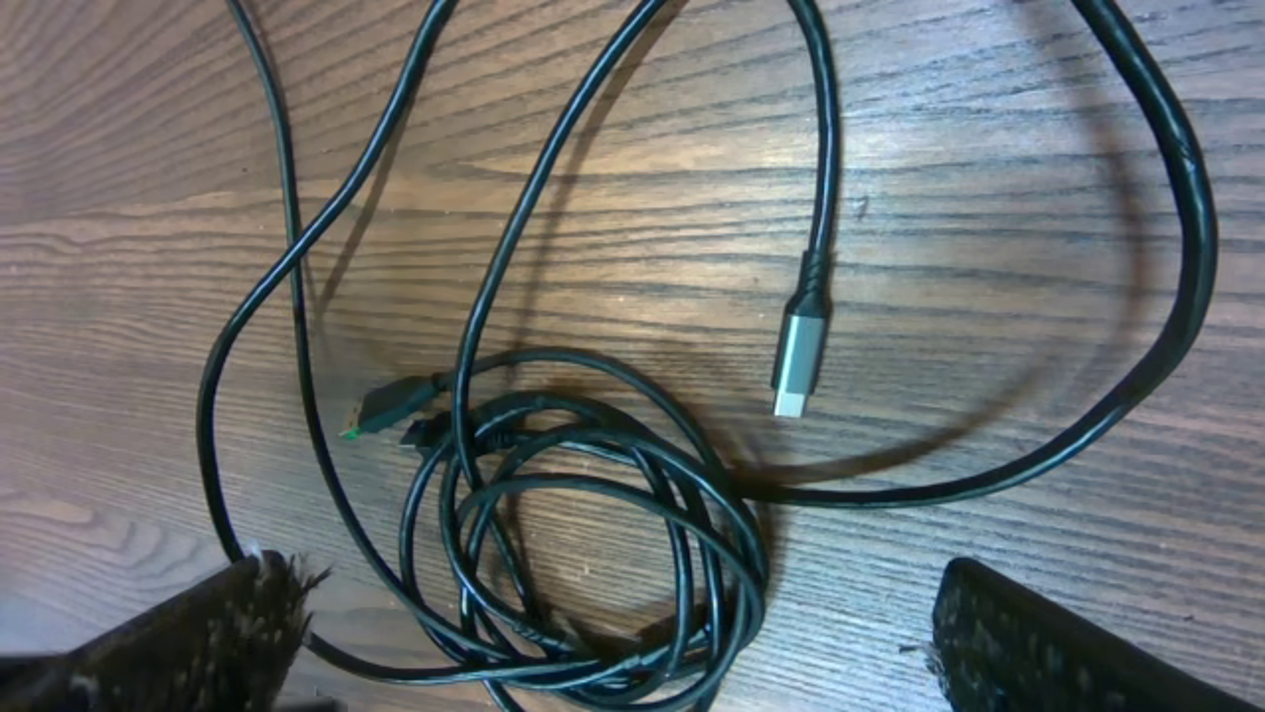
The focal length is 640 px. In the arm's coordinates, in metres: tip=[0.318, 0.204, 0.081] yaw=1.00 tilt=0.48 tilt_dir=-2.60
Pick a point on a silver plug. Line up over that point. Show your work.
Silver plug: pixel (795, 364)
Going straight down, the gripper lands at: (767, 416)
Error right in the picture ≈ 0.007 m
Error up in the picture ≈ 0.017 m
Picture right, in the arm's axes = (cos(yaw), sin(yaw)) = (cos(1.00), sin(1.00)) = (0.540, 0.841)
Picture up, in the arm's axes = (-sin(yaw), cos(yaw)) = (-0.841, 0.540)
Move = error right · picture right + error up · picture up = 0.007 · (0.540, 0.841) + 0.017 · (-0.841, 0.540) = (-0.011, 0.015) m
Target = tip + move = (0.318, 0.204) + (-0.011, 0.015) = (0.307, 0.219) m
Distance to move = √((-0.011)² + 0.015²) = 0.019 m
Lined up already (within 0.02 m)? 0.019 < 0.02, so yes
